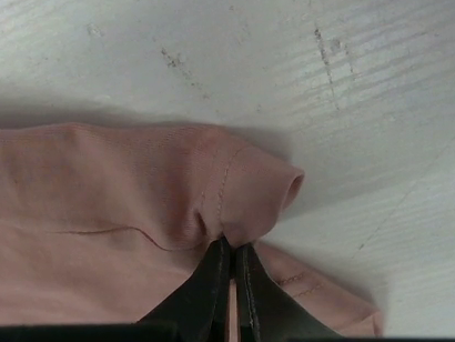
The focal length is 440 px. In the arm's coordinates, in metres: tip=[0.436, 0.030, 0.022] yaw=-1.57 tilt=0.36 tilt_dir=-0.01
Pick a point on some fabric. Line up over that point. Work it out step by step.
Fabric: pixel (69, 222)
Where the gripper would land: (233, 234)
Gap right in the picture ≈ -0.057 m
Gap up in the picture ≈ 0.007 m
Picture right, in the arm's axes = (cos(yaw), sin(yaw)) = (cos(-1.57), sin(-1.57)) = (0.001, -1.000)
Picture up, in the arm's axes = (-sin(yaw), cos(yaw)) = (1.000, 0.001)
Move = gap right * picture right + gap up * picture up = -0.057 * (0.001, -1.000) + 0.007 * (1.000, 0.001) = (0.007, 0.057) m
Goal = tip + move = (0.436, 0.030) + (0.007, 0.057) = (0.443, 0.087) m
Length of the move = sqrt(0.007^2 + 0.057^2) = 0.057 m
Already lined up (within 0.02 m)? 0.057 >= 0.02, so no
